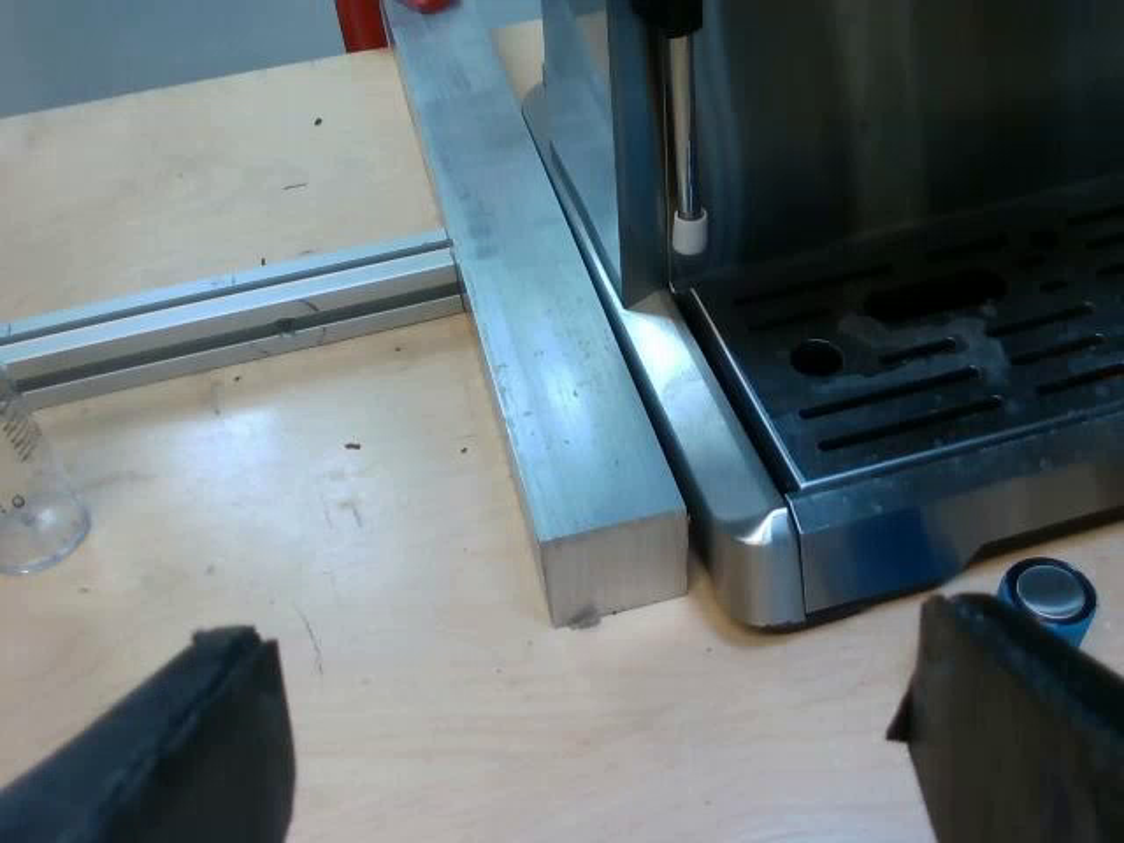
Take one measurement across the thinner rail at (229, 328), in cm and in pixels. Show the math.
Real span ≈ 3.9 cm
Edges: (219, 281), (238, 363)
Span in pixels = √((238 − 219)² + (363 − 281)²) = 84 px
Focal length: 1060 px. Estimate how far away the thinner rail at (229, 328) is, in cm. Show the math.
Distance = focal length × real span / span in pixels = 1060 × 3.9 / 84 = 49.2 cm
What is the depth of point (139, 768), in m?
0.086
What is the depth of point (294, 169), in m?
0.609
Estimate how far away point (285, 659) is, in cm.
38.8
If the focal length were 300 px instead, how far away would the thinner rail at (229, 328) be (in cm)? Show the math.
Distance = focal length × real span / span in pixels = 300 × 3.9 / 84 = 13.9 cm
